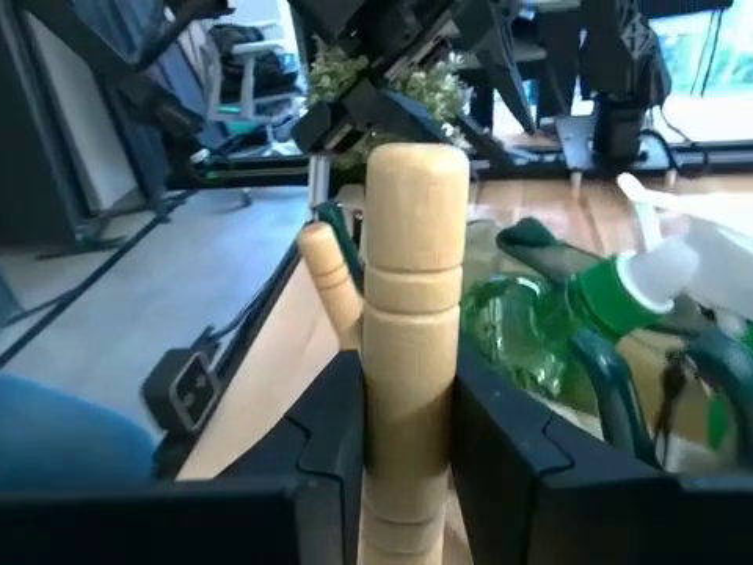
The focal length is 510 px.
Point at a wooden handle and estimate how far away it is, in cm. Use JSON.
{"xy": [419, 173], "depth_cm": 8.0}
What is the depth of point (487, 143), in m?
0.64
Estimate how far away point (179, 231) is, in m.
2.55
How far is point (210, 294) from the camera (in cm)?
203.1
